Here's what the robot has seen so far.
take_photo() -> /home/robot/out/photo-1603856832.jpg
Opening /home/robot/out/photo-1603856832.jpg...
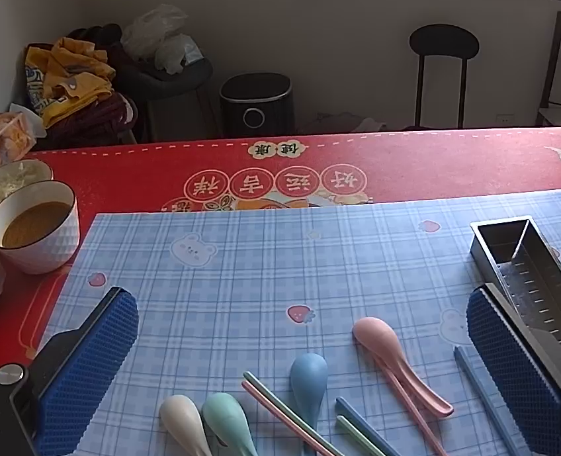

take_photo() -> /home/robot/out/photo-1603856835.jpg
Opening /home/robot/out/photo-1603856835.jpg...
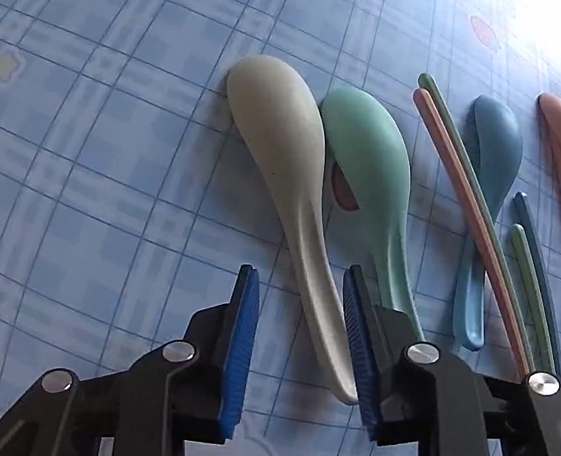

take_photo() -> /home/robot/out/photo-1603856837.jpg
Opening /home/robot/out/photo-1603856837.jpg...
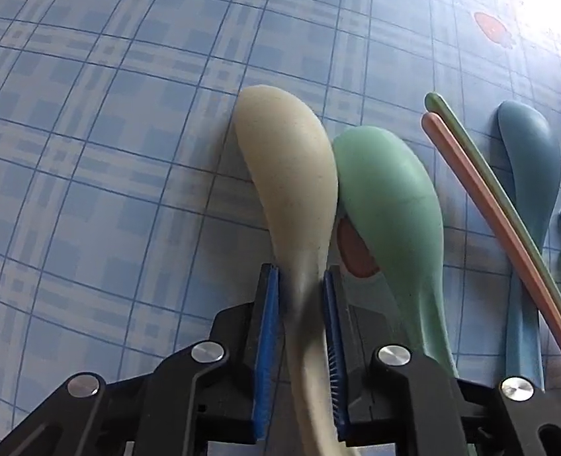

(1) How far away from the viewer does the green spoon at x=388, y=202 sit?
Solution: 13.1 cm
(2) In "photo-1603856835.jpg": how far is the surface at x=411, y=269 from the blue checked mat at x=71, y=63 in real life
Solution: 17.3 cm
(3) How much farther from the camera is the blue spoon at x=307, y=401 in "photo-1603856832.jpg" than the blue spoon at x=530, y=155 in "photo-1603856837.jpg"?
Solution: 20.6 cm
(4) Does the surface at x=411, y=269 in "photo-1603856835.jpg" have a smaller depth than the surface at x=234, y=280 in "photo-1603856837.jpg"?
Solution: no
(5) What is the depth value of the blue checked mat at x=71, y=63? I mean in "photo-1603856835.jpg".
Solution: 14.1 cm
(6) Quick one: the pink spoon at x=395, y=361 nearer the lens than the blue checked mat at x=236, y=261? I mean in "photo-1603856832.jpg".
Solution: yes
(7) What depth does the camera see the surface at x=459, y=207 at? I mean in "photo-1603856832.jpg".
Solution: 56.2 cm
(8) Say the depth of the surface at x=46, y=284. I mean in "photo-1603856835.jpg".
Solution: 13.0 cm
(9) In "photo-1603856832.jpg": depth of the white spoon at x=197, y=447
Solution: 32.9 cm
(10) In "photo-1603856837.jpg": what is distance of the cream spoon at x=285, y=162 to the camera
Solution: 11.4 cm
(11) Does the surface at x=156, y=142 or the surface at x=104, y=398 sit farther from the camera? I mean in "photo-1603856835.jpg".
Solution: the surface at x=156, y=142
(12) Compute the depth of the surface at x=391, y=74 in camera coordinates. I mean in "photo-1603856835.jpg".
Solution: 19.2 cm
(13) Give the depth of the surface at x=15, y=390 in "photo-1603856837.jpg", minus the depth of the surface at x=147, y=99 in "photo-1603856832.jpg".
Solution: -96.8 cm
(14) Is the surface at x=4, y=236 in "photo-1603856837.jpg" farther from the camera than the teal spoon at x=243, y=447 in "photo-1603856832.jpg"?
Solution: no
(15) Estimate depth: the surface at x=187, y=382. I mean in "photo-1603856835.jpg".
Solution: 7.6 cm
